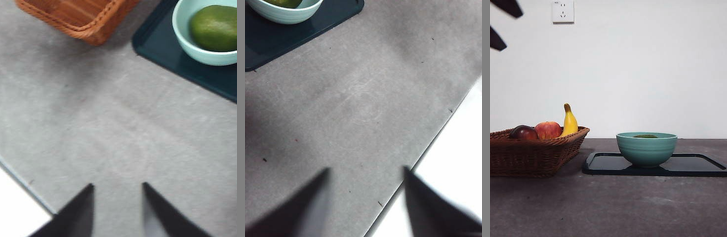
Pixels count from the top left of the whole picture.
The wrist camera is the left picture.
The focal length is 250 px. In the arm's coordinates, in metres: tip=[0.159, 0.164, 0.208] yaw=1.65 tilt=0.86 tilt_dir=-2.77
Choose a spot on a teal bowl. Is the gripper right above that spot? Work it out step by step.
Teal bowl: pixel (186, 42)
Spot straight below the gripper: (167, 225)
Gap right in the picture ≈ 0.047 m
Gap up in the picture ≈ 0.202 m
Picture right, in the arm's axes = (cos(yaw), sin(yaw)) = (cos(1.65), sin(1.65)) = (-0.079, 0.997)
Picture up, in the arm's axes = (-sin(yaw), cos(yaw)) = (-0.997, -0.079)
Move = gap right × picture right + gap up × picture up = 0.047 × (-0.079, 0.997) + 0.202 × (-0.997, -0.079) = (-0.205, 0.031) m
Target = tip + move = (0.159, 0.164) + (-0.205, 0.031) = (-0.046, 0.195) m
Distance to move = √((-0.205)² + 0.031²) = 0.207 m
Lined up (within 0.02 m)? 0.207 ≥ 0.02, so no
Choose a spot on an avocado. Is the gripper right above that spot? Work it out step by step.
Avocado: pixel (224, 27)
Spot straight below the gripper: (167, 225)
Gap right in the picture ≈ 0.092 m
Gap up in the picture ≈ 0.217 m
Picture right, in the arm's axes = (cos(yaw), sin(yaw)) = (cos(1.65), sin(1.65)) = (-0.079, 0.997)
Picture up, in the arm's axes = (-sin(yaw), cos(yaw)) = (-0.997, -0.079)
Move = gap right × picture right + gap up × picture up = 0.092 × (-0.079, 0.997) + 0.217 × (-0.997, -0.079) = (-0.224, 0.075) m
Target = tip + move = (0.159, 0.164) + (-0.224, 0.075) = (-0.065, 0.239) m
Distance to move = √((-0.224)² + 0.075²) = 0.236 m
Lined up (within 0.02 m)? 0.236 ≥ 0.02, so no
